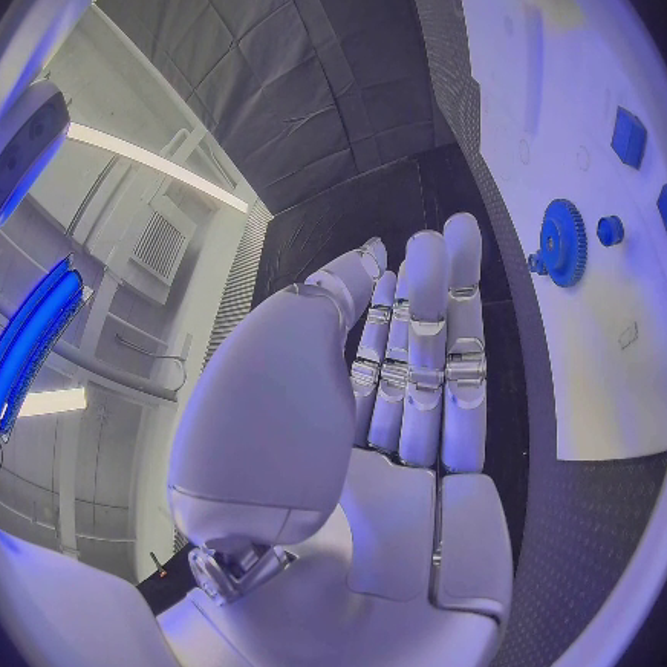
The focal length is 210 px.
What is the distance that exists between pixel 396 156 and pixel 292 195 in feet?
2.406

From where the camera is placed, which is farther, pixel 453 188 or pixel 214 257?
pixel 214 257

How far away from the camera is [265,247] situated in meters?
1.344

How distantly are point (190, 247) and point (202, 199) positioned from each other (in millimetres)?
470

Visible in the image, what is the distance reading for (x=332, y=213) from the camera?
1166mm

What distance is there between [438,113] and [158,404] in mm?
2483

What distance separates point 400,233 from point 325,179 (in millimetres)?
649

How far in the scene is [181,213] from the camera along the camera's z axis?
1523 millimetres

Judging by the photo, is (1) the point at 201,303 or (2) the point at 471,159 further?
(1) the point at 201,303

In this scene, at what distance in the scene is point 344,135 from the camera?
100.5cm

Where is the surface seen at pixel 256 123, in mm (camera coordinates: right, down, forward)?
(-452, -1002, 933)

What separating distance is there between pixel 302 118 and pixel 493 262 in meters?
1.178

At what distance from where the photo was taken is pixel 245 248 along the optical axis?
1460mm

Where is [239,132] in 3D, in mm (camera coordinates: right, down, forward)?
(-575, -997, 967)

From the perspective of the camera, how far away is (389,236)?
961 mm

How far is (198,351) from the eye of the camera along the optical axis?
148.9 centimetres

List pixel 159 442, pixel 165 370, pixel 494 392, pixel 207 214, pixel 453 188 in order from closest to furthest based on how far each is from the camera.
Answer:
pixel 494 392, pixel 453 188, pixel 159 442, pixel 165 370, pixel 207 214

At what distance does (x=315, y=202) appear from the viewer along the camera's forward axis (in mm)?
1266

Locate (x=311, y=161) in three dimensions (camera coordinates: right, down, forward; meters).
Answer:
(-0.136, -0.882, 1.144)

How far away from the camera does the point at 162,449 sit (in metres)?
1.232

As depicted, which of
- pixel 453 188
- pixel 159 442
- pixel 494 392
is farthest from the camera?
pixel 159 442

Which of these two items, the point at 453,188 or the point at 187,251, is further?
the point at 187,251

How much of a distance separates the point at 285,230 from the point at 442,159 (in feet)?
3.493
